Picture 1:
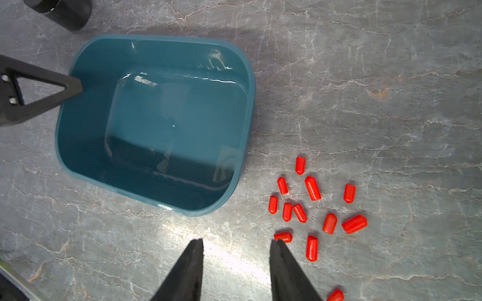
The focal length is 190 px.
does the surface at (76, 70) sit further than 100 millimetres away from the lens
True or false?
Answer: true
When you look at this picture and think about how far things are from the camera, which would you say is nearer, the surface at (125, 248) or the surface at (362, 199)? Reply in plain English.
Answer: Of the surface at (362, 199) and the surface at (125, 248), the one nearer the lens is the surface at (362, 199).
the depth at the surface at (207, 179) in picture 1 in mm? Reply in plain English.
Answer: The distance between the lens and the surface at (207, 179) in picture 1 is 244 millimetres.
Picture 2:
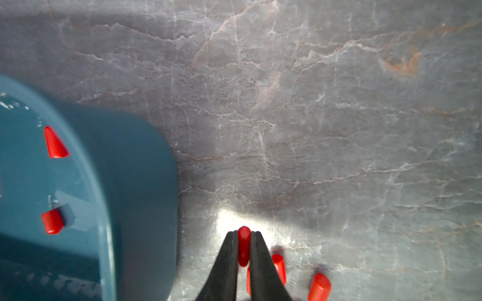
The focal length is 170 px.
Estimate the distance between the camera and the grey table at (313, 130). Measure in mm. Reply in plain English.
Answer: The grey table at (313, 130) sits 106 millimetres from the camera.
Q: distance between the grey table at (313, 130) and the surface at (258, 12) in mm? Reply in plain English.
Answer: In the real scene, the grey table at (313, 130) and the surface at (258, 12) are separated by 75 millimetres, point to point.
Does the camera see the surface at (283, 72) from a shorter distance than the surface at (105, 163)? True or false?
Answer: false
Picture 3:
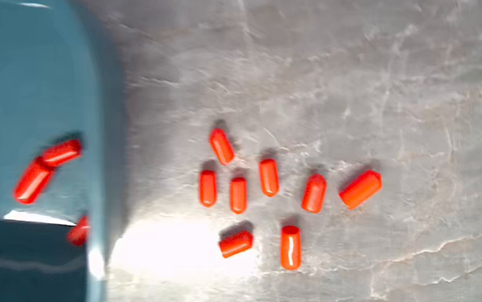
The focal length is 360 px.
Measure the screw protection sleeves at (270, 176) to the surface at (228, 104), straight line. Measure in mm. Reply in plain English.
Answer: The vector from the screw protection sleeves at (270, 176) to the surface at (228, 104) has a length of 42 millimetres.
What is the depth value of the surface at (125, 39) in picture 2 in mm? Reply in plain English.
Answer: Along the camera's viewing axis, the surface at (125, 39) in picture 2 is 117 millimetres out.
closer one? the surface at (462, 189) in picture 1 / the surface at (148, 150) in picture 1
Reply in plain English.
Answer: Looking at the surface at (462, 189) in picture 1 and the surface at (148, 150) in picture 1, what sits nearer the lens is the surface at (462, 189) in picture 1.
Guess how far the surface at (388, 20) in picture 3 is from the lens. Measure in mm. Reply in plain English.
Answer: The scene depth at the surface at (388, 20) in picture 3 is 183 millimetres.
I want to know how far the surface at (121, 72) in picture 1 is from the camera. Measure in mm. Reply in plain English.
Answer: Looking through the camera, the surface at (121, 72) in picture 1 is about 270 millimetres away.
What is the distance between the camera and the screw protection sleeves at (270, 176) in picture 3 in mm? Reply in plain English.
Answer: The distance between the lens and the screw protection sleeves at (270, 176) in picture 3 is 191 millimetres.
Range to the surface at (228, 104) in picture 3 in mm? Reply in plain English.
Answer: In camera coordinates, the surface at (228, 104) in picture 3 has a depth of 189 millimetres.
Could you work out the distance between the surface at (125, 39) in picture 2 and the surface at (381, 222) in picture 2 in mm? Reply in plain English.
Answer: A string stretched from the surface at (125, 39) in picture 2 to the surface at (381, 222) in picture 2 would measure 204 millimetres.
